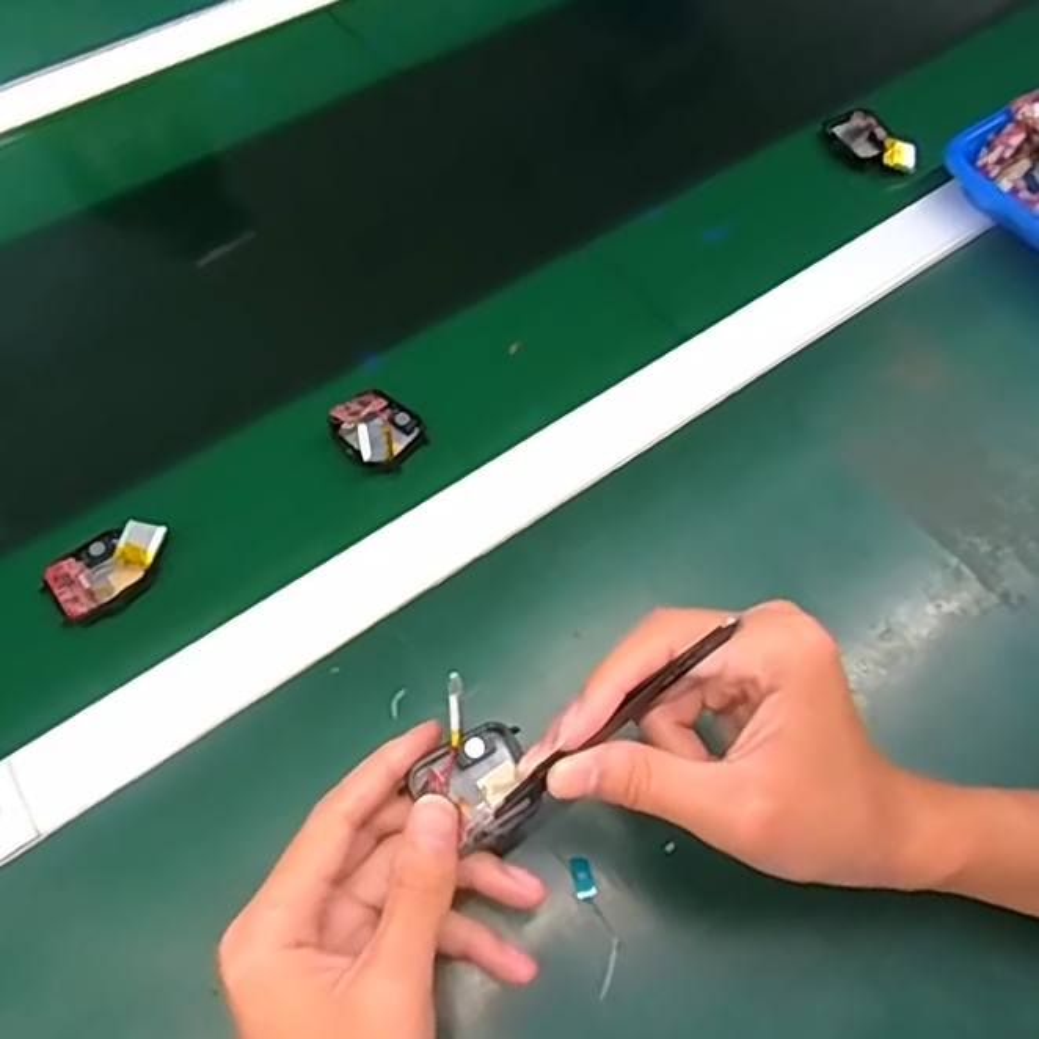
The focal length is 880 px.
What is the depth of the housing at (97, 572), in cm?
42.3
